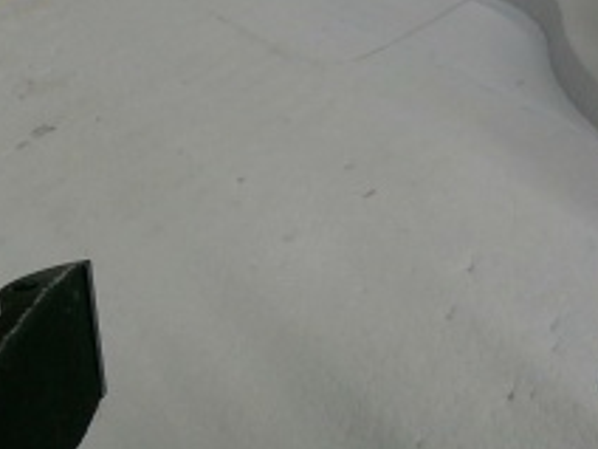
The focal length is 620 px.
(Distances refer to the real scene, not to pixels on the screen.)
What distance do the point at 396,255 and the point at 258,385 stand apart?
59mm

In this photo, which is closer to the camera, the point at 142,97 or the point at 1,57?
the point at 142,97

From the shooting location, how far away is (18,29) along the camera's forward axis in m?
0.288

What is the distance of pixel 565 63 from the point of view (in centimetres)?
24.2

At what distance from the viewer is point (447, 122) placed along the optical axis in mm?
231

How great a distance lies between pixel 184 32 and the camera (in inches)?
11.06

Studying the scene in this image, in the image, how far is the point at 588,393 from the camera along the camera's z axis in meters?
0.153

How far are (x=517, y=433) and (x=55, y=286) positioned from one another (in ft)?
0.378

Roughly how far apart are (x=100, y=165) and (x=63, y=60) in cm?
7.6

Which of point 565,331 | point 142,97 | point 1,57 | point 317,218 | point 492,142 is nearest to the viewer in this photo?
point 565,331

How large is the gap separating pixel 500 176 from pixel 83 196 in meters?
0.142

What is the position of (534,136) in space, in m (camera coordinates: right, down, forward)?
(0.084, -0.031, 0.223)

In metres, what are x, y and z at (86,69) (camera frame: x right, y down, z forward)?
(-0.090, -0.066, 0.263)

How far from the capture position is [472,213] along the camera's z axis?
0.198 meters

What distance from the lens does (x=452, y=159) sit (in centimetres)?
21.7

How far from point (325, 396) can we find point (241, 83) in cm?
14.3

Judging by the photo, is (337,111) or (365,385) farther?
(337,111)

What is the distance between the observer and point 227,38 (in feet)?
0.905

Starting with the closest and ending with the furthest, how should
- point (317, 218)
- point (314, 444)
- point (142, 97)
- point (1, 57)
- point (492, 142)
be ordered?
point (314, 444) → point (317, 218) → point (492, 142) → point (142, 97) → point (1, 57)

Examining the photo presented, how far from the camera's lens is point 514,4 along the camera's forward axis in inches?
11.28

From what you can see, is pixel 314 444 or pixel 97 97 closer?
pixel 314 444

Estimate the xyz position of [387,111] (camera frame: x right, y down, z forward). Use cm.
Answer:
(3.3, -4.2, 23.6)

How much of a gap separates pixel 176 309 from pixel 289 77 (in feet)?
0.391
